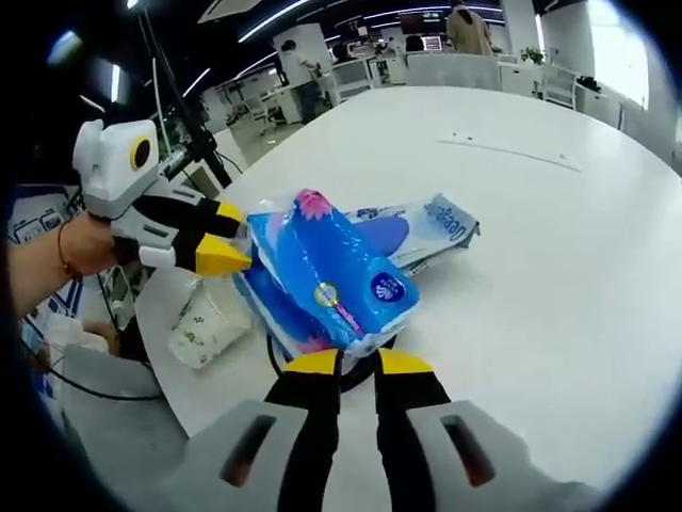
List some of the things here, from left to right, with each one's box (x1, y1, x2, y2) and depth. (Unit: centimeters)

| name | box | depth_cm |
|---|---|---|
| white paper cup | [169, 277, 251, 369] | 16.1 |
| white blue plastic package | [234, 191, 478, 357] | 15.9 |
| white office chair | [244, 97, 275, 137] | 364.4 |
| white office chair | [332, 60, 372, 103] | 217.4 |

